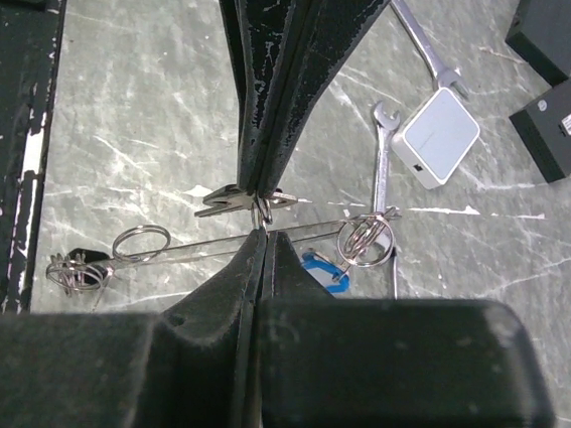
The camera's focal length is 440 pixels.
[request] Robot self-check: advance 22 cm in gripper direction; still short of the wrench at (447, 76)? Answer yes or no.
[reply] yes
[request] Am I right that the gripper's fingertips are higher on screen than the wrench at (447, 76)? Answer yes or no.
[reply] no
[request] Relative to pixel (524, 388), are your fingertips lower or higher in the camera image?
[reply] higher
